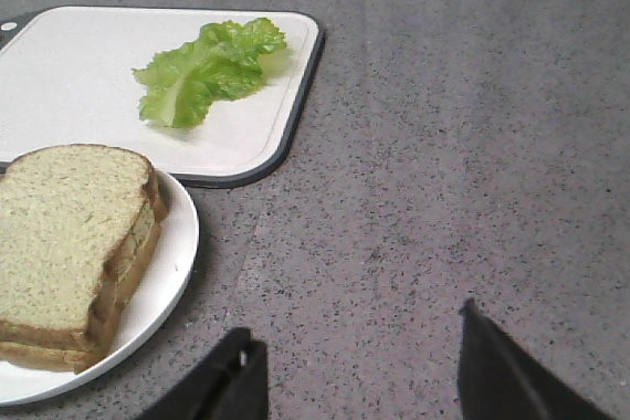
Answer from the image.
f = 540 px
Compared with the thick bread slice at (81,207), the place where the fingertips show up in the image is lower.
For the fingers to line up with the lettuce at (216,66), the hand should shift 4.6 inches left.
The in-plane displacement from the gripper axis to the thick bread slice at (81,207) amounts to 6.6 inches left and 1.7 inches down.
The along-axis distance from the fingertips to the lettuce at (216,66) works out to 14.8 inches.
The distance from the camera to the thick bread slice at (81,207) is 13.1 inches.
